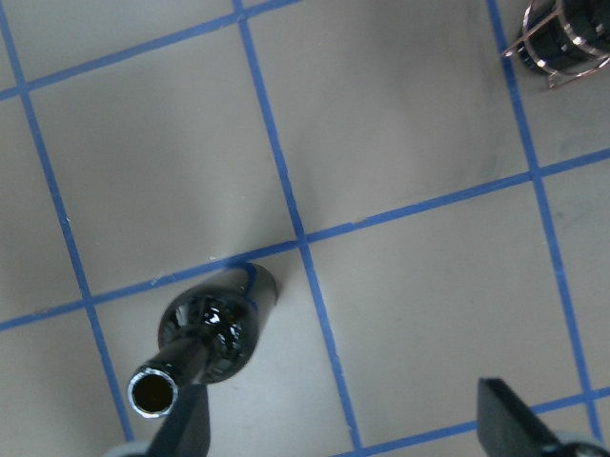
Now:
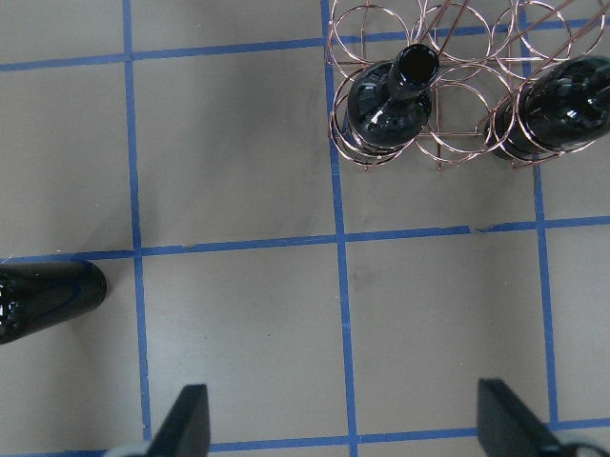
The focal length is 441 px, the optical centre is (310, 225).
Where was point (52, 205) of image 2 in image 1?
[193, 207]
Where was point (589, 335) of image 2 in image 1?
out of view
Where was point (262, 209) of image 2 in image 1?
[436, 161]
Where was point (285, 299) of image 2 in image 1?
[483, 258]
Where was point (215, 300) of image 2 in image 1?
[403, 275]
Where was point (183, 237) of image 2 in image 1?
[350, 212]
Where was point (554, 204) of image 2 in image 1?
out of view
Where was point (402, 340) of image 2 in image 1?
out of view
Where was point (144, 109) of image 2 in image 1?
[272, 73]
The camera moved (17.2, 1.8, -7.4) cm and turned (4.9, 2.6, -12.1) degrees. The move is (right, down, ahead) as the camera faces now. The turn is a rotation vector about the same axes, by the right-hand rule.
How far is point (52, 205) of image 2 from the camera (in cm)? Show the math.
Match in image 1: (193, 207)
Lens distortion: small
Corrected for the turn = (193, 207) rotated by (-4.9, -2.6, 12.1) degrees = (174, 218)
Disparity in x = 174 - 52 = 122 px
Pixels from centre = 174 - 310 = -136 px
Depth = (focal length * move right - pixels from centre * move ahead) / disparity = (441 * 17.2 - (-136) * (-7.4)) / 122 = (7585.2 - 1006.4) / 122 = 6578.8 / 122 = 53.9 cm
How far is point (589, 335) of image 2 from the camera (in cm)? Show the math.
Match in image 1: out of view, so can't triangulate
Estimated depth: about 51.8 cm
